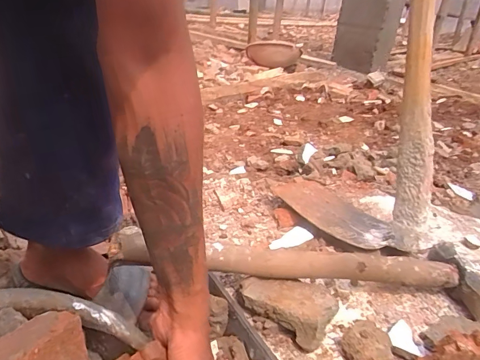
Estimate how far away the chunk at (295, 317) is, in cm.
48.6
